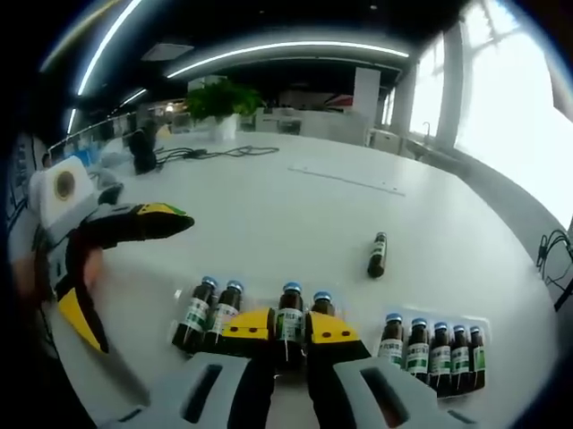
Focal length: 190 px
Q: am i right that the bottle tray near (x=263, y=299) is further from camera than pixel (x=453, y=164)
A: Nope.
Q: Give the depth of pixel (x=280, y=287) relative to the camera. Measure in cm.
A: 16.8 centimeters.
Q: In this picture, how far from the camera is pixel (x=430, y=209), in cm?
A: 33.5 centimeters.
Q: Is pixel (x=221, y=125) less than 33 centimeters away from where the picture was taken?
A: Nope.
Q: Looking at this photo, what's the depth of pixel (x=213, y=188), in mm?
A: 342 millimeters.
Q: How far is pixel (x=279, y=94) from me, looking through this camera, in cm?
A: 418.3 centimeters.
